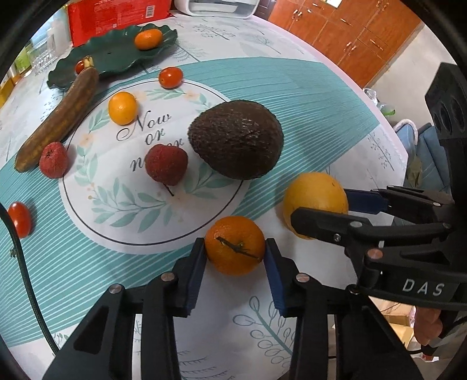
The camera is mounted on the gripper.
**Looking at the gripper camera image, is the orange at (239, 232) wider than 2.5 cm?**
Yes.

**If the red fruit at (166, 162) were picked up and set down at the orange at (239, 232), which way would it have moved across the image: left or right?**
right

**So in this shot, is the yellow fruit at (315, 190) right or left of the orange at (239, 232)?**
right

